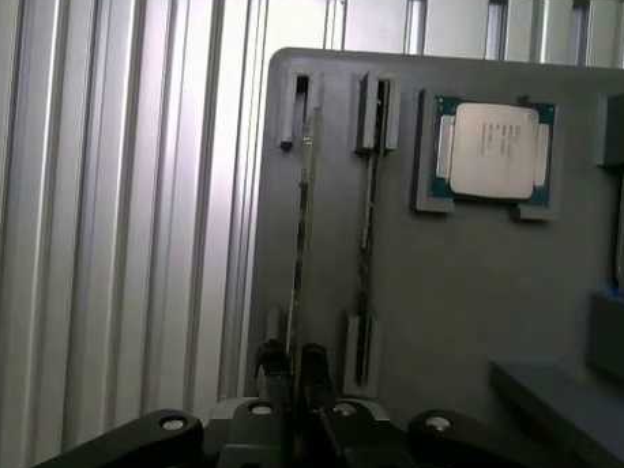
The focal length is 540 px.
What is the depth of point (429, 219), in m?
0.256
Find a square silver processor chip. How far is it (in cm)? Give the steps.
Pixel: (495, 140)
Edge pixels: (441, 147), (536, 154)
Apparent size = √((536 − 441)² + (154 − 147)²) = 95 px
Actual size ≈ 4.3 cm
Depth = focal length × actual size ÷ apparent size = 540 × 4.3 ÷ 95 = 24.4 cm
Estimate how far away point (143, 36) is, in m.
0.274
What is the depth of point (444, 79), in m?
0.257
